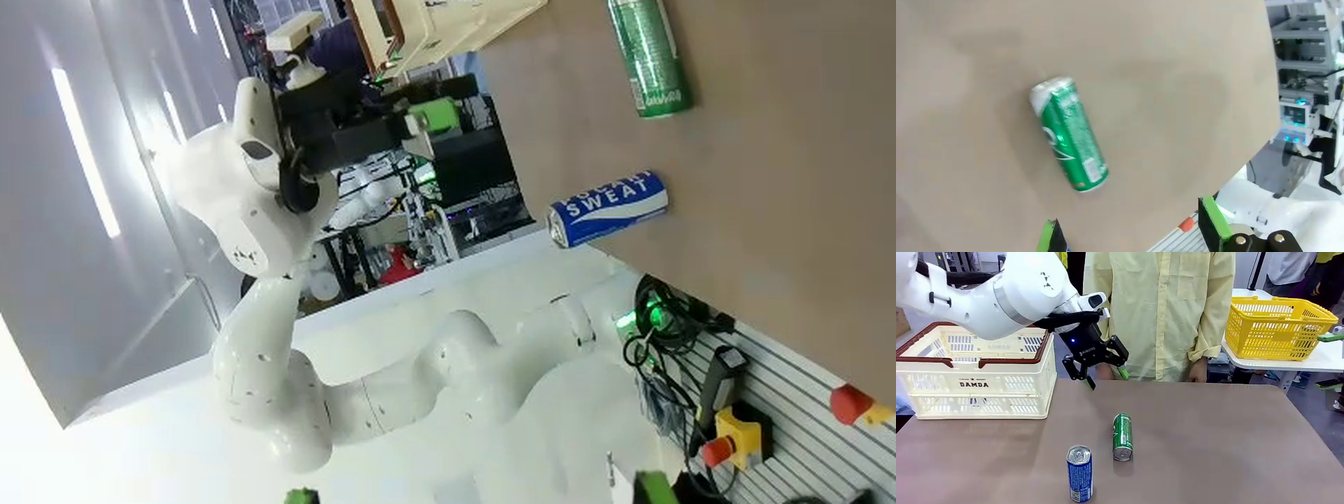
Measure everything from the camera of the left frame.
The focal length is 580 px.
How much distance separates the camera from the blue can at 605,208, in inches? 23.6 inches, roughly.
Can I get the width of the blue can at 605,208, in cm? 5.1 centimeters wide.
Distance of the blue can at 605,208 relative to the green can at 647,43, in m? It comes to 0.192 meters.
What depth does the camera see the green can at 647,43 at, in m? I'd estimate 0.454 meters.
